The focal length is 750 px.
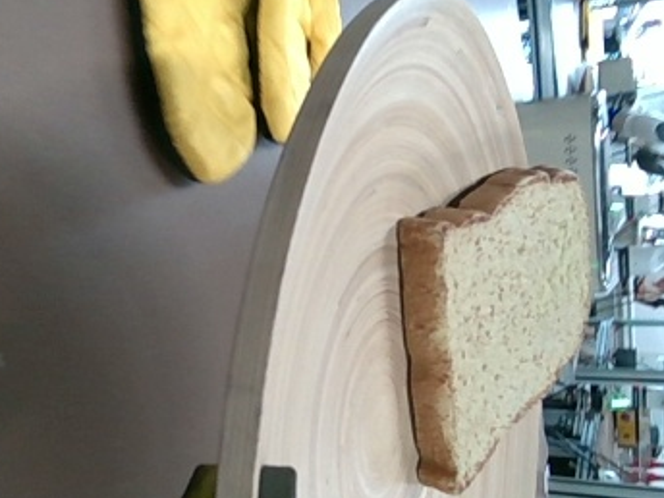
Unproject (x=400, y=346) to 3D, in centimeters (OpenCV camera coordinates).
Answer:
(2.4, 3.4, 26.4)

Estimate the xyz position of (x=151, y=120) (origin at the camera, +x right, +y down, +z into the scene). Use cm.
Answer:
(-9.4, -6.7, 38.4)

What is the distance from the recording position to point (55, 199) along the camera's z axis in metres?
0.316

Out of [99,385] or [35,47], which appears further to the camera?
[99,385]

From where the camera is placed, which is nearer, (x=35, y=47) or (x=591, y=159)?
(x=35, y=47)

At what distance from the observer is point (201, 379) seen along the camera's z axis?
1.370 ft

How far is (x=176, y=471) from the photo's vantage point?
39.2 cm

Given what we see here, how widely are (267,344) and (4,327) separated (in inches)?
7.40

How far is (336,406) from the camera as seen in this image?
0.718 ft

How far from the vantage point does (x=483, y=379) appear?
0.286m

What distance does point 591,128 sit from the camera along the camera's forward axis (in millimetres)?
932

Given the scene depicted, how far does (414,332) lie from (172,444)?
0.605 feet

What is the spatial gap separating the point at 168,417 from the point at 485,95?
22.7cm

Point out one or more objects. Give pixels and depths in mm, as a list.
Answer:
- bread (502, 317): 294 mm
- plate (319, 365): 207 mm

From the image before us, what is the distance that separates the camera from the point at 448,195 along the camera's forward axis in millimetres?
286

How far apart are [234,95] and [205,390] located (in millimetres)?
170

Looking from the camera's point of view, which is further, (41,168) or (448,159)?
(41,168)

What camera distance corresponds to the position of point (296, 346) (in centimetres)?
19.4
